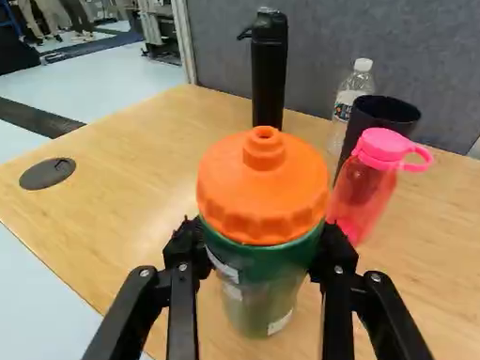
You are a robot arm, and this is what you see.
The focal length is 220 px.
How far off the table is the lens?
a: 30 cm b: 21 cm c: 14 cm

a

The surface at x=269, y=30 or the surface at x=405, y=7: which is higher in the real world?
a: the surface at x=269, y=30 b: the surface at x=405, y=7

b

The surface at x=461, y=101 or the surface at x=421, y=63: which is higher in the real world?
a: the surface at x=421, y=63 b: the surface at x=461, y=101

a

